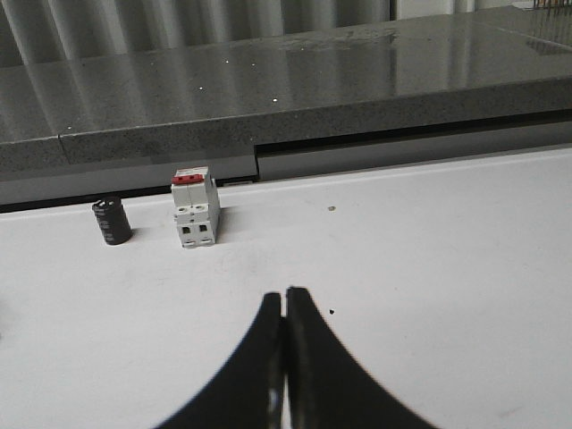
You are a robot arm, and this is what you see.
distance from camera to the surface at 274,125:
53.2 centimeters.
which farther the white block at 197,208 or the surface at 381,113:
The surface at 381,113.
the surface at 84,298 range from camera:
41.2 centimeters.
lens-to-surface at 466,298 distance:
35.7 centimeters.
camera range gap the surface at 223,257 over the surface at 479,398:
16.3 centimeters.
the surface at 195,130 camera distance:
53.0 centimeters.
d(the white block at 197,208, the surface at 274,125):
14.9 centimeters.
